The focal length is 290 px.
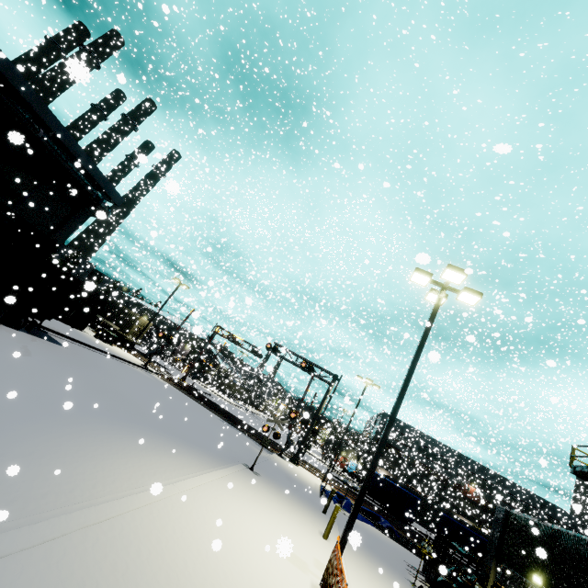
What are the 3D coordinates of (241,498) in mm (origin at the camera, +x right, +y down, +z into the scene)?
(-1788, 6921, 9953)

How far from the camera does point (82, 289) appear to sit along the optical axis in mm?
17375

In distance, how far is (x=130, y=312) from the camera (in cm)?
3588

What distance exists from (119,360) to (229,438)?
12.3 metres

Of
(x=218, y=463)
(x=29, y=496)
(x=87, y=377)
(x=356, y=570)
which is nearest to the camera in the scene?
(x=29, y=496)

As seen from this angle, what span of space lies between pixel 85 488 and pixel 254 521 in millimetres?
4927

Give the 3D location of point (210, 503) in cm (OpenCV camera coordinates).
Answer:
(-230, 580, 812)

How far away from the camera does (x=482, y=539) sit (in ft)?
74.6

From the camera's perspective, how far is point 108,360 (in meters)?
22.7

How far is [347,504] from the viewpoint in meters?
20.5

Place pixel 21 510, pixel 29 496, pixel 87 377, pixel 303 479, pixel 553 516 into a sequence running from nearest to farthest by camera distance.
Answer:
pixel 21 510 < pixel 29 496 < pixel 87 377 < pixel 303 479 < pixel 553 516

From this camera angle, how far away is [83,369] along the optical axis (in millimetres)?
15281

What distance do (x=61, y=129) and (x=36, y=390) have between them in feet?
57.0

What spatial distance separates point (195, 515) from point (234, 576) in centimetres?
181

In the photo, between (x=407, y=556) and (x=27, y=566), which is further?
(x=407, y=556)

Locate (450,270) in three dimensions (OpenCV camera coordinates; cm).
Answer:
(533, -80, 1000)

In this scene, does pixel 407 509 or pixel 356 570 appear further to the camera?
pixel 407 509

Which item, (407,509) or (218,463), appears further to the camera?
(407,509)

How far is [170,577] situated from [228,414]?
104 feet

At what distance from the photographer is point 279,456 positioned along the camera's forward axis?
25.2 m

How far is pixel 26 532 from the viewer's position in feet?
12.6

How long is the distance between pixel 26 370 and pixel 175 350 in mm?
60295

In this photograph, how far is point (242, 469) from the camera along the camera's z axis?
1362 cm
